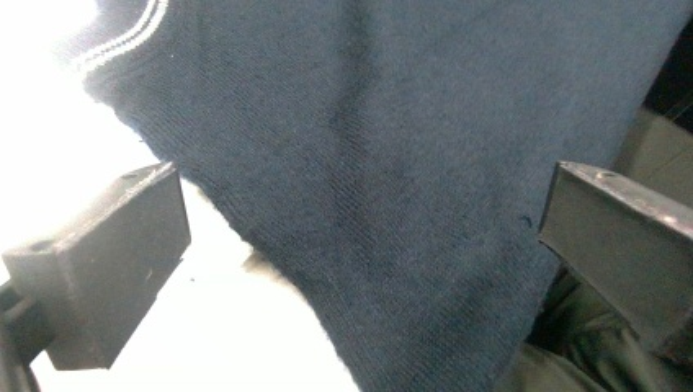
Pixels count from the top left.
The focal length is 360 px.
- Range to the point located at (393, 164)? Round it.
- That's 15 cm.
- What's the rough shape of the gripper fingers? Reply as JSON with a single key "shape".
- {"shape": "rectangular block"}
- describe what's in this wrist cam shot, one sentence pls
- A close-up of dark navy fabric with pale stitching near one edge, seen between two dark gripper jaws, with a very bright white area on the left and dark, creased material at the lower right.
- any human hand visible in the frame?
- No, there's no human hand in view.
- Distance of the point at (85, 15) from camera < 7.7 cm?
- No
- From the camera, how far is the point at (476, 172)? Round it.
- Roughly 16 cm from the viewpoint.
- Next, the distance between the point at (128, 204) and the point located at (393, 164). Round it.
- Roughly 11 cm in a straight line.
